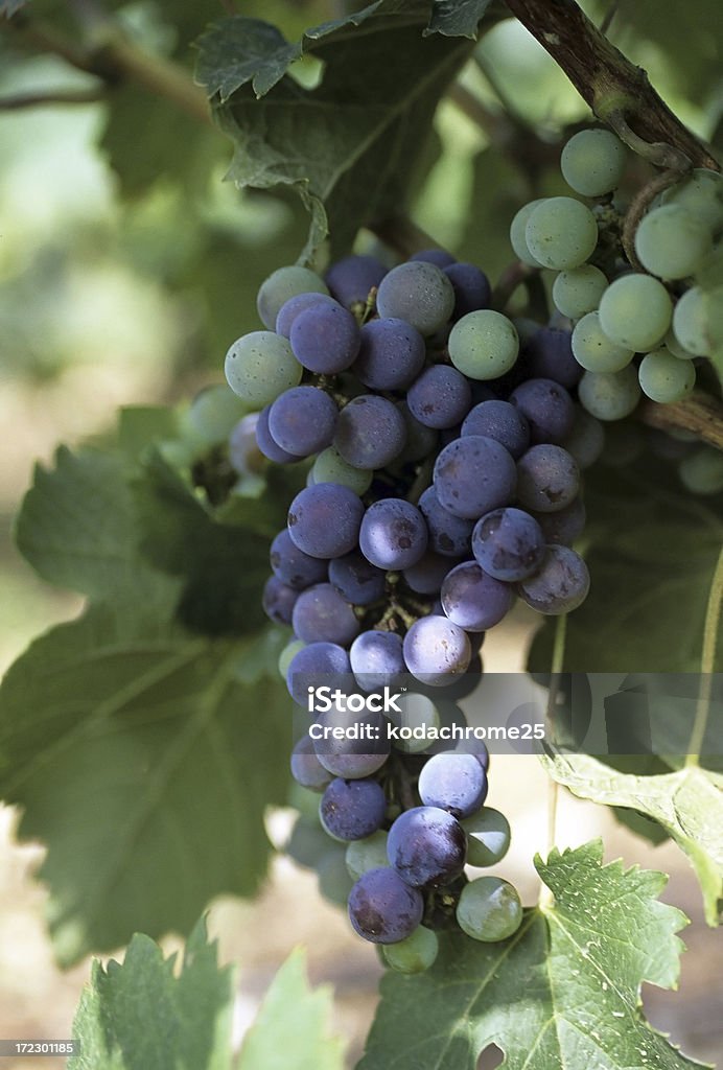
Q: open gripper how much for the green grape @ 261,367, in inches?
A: About 0.5in.
